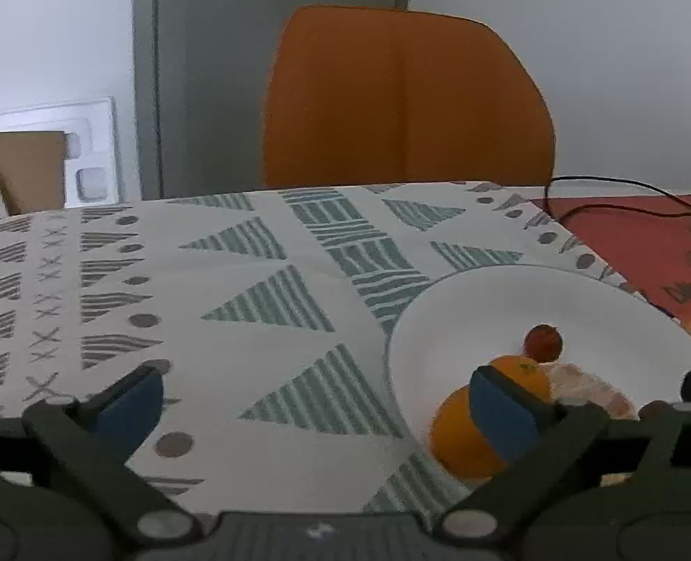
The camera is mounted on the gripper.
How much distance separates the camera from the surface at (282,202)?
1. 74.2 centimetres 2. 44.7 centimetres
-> 2
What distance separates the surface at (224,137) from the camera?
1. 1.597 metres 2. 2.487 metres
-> 1
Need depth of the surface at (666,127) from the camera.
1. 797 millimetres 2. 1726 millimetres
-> 1
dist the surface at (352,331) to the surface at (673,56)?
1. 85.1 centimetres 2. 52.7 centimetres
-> 1
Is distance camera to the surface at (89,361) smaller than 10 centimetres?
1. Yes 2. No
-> 2
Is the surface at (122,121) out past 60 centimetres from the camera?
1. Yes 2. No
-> 1
